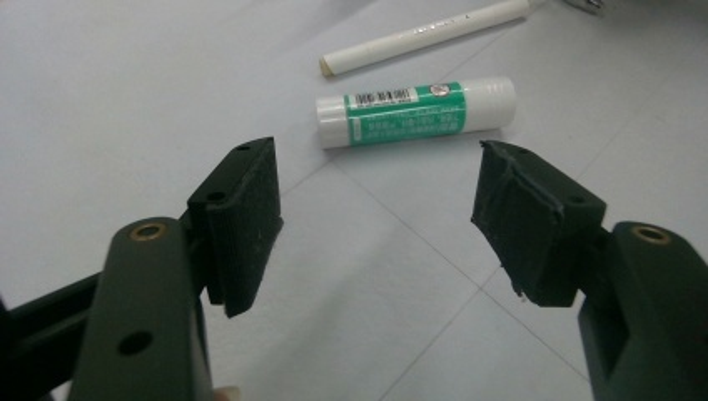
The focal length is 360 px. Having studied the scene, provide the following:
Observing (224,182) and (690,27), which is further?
(690,27)

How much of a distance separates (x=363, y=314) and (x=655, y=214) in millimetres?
139

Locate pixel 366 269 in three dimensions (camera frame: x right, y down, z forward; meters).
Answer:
(0.005, 0.029, 0.153)

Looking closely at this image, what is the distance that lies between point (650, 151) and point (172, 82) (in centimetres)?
26.7

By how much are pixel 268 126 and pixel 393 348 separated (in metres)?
0.130

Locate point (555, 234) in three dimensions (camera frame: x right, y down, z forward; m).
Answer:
(0.043, 0.007, 0.078)

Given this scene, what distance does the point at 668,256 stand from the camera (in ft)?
0.220

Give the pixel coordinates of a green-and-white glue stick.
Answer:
[416,112]

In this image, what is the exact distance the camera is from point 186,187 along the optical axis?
178 millimetres

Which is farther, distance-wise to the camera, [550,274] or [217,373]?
[217,373]

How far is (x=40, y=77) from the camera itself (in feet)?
0.743

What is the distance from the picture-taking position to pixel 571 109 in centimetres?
19.8

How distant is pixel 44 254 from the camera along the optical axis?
6.32 inches

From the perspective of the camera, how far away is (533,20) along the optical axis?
0.792 ft

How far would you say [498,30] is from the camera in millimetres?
237

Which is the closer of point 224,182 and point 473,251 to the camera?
point 224,182

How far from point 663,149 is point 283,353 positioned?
0.205 meters

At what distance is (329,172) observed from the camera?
18.0 centimetres
